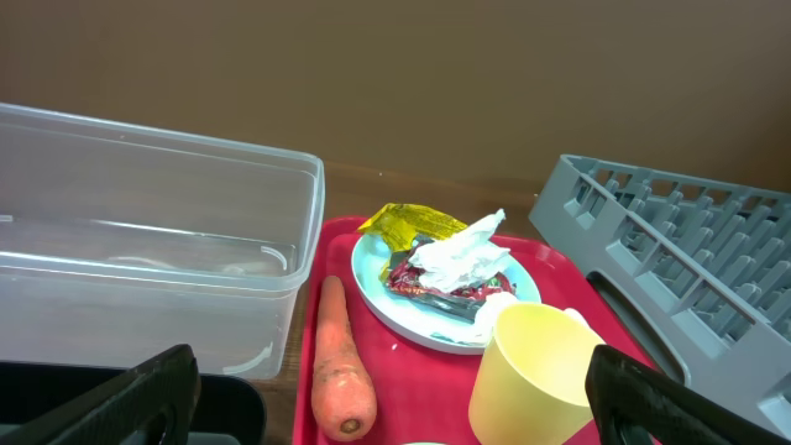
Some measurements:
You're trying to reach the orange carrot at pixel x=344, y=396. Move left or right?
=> Hmm, left.
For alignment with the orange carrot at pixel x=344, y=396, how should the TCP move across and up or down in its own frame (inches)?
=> Move the gripper 1.2 in to the left and 4.7 in down.
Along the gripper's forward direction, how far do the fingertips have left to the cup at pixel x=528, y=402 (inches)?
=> Looks like 3.2 in.
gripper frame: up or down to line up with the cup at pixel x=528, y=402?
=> In the end effector's frame, pointing straight at the cup at pixel x=528, y=402 requires the gripper to move down.
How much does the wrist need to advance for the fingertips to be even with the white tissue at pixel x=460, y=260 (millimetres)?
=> Roughly 242 mm.
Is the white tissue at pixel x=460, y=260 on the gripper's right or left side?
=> Going by the photo, right.
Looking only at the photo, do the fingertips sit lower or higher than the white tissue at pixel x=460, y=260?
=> The fingertips are lower in the photo.
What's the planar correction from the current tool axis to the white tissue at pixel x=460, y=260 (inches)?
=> The sideways and vertical offset from the gripper's axis to the white tissue at pixel x=460, y=260 is 2.3 in to the right and 4.6 in down.
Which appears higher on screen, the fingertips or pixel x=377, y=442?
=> The fingertips are higher in the shot.
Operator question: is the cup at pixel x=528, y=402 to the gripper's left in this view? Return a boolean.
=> False
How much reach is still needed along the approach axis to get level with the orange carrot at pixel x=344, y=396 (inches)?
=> Approx. 3.7 in.
